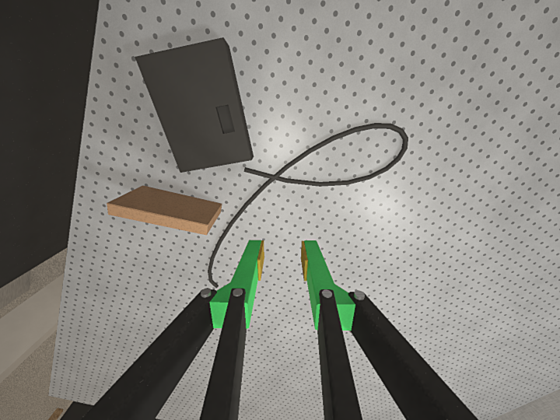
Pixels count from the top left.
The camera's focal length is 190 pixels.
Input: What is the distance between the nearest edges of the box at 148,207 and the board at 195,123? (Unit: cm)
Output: About 3 centimetres.
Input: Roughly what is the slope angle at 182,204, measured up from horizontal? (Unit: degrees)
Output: About 90 deg.
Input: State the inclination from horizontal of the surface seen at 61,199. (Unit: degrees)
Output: About 90 deg.
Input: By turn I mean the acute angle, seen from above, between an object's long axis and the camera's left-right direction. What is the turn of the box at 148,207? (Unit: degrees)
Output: About 15 deg.
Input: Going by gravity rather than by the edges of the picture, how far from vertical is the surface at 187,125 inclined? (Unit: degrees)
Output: About 90 deg.
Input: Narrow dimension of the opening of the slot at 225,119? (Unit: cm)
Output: About 1 centimetre.
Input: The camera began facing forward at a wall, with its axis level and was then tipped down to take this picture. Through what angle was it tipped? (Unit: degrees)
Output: About 65 deg.
